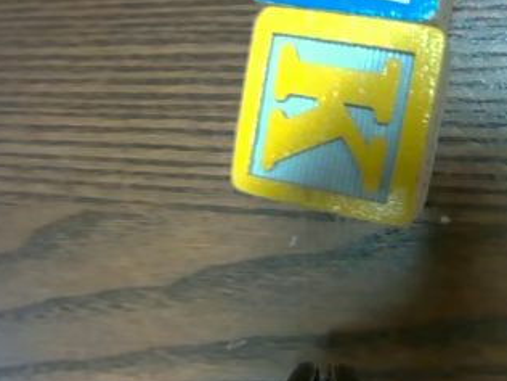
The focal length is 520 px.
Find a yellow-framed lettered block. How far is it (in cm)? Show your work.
Pixel: (345, 82)
Opposite edges: (243, 100), (437, 128)
Apparent size = √((437 − 243)² + (128 − 100)²) = 196 px
Real size ≈ 3.1 cm
Distance = focal length × real size ÷ apparent size = 520 × 3.1 ÷ 196 = 8.2 cm
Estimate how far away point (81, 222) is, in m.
0.129
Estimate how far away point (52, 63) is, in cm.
12.8
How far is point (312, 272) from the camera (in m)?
0.114
